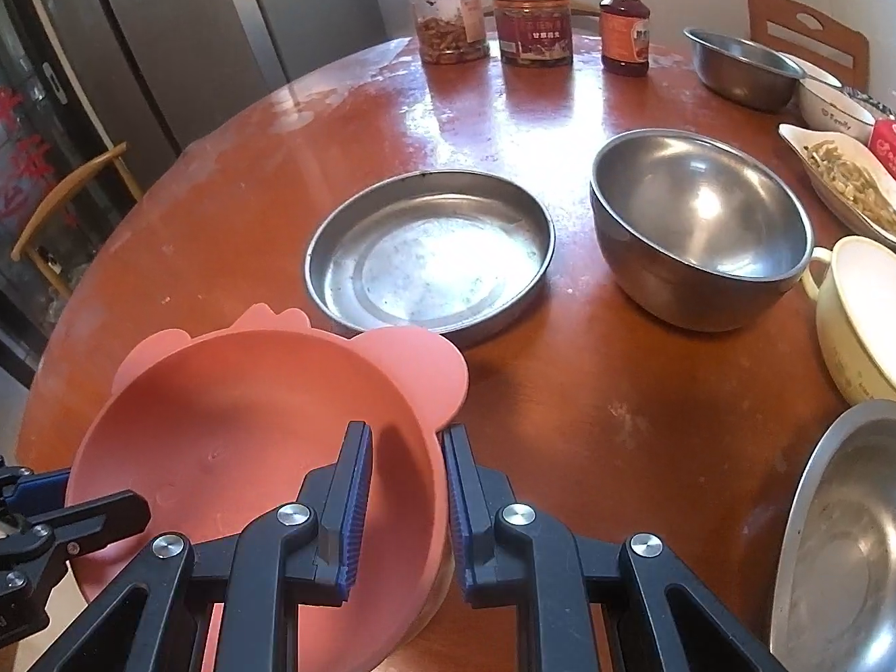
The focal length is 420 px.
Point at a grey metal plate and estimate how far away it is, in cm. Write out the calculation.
Position in the image: (449, 252)
Opposite edges: (310, 243), (547, 264)
Size in the image = √((547 - 310)² + (264 - 243)²) = 238 px
Actual size ≈ 13.6 cm
Distance from the camera = focal length × actual size / size in the image = 420 × 13.6 / 238 = 24.0 cm
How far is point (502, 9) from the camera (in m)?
0.387
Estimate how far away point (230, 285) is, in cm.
27.0
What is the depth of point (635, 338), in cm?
18.2
